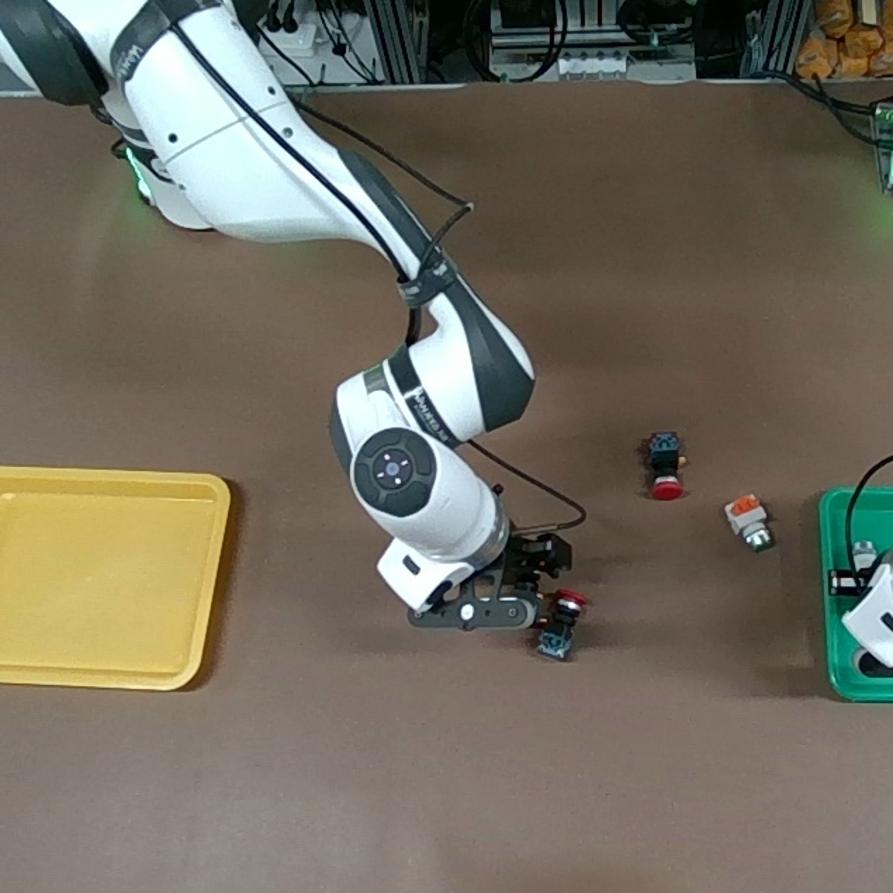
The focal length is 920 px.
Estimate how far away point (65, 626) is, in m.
1.090
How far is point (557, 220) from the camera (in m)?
1.264
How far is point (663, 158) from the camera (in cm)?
129.7
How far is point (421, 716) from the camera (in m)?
1.049
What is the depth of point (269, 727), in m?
1.046
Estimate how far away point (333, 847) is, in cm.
100.0
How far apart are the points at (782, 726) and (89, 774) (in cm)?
78.0
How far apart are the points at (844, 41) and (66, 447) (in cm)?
190.6
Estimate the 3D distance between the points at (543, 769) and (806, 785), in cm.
29.1
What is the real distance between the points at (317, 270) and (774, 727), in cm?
84.3
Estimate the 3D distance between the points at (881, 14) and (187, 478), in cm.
188.1
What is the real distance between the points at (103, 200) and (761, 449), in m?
0.978
